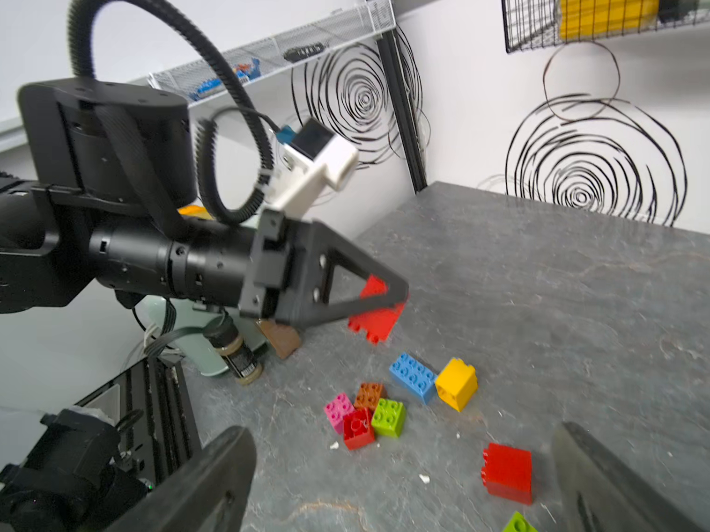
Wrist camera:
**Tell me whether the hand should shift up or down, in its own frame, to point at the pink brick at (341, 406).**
down

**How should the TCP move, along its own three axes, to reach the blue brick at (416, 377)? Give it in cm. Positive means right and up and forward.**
(1.5, -21.0, 22.8)

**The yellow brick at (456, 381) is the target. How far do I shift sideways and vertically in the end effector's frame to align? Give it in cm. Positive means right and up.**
(6.1, -19.2)

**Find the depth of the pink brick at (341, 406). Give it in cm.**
39.2

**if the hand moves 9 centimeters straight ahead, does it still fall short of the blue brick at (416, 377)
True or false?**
true

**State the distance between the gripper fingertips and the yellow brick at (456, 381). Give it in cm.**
28.7

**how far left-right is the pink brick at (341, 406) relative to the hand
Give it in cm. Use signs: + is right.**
-7.8

